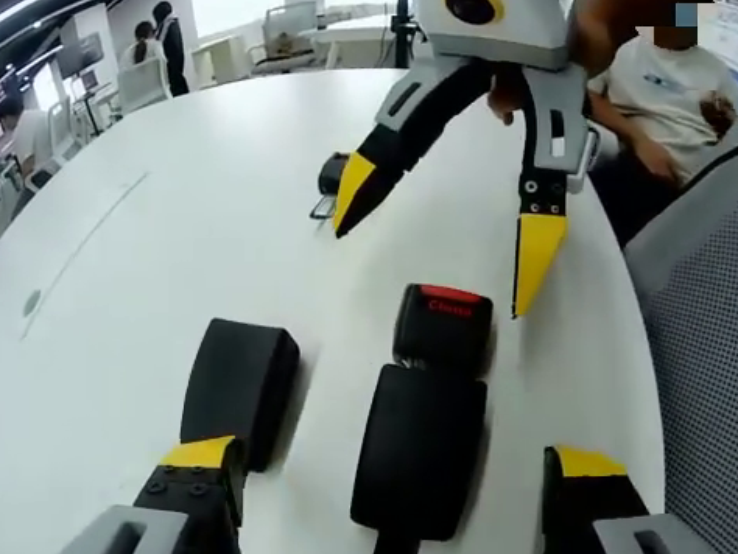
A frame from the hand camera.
The camera sees the point at (634, 131) at a depth of 0.543 metres.
The z-distance from the camera to the point at (259, 550) is 0.111 metres.
Of the point at (533, 254) and the point at (411, 156), nearest the camera position is the point at (533, 254).
From where the picture was taken, the point at (122, 254) is about 0.264 metres away.
The distance from the camera to the point at (388, 165) comes out to 0.180 metres.
The distance from the camera to the point at (645, 313) is 0.194 metres.
The estimated distance from the point at (645, 313) to the point at (411, 156) is 0.218 metres.
